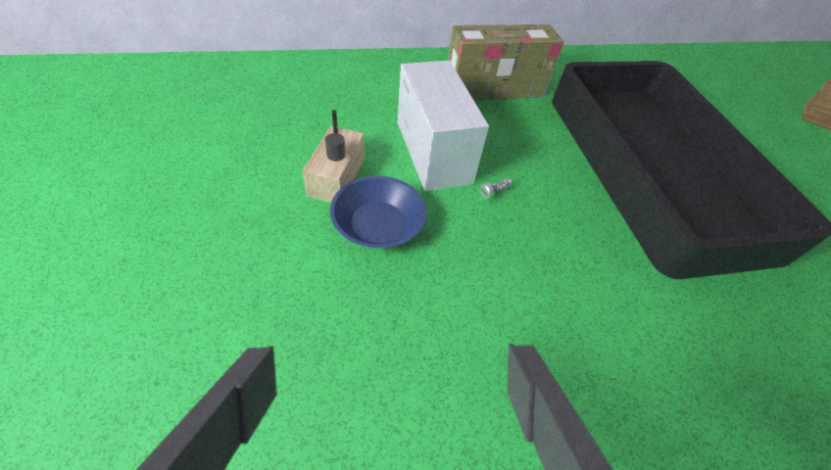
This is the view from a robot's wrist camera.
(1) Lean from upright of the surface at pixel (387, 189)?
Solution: About 41 degrees.
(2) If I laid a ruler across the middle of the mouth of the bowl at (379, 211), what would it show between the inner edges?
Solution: About 7 cm.
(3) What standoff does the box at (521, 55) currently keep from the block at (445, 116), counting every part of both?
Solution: About 4 cm.
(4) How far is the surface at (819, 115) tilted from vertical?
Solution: About 0 degrees.
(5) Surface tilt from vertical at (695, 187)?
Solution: About 90 degrees.
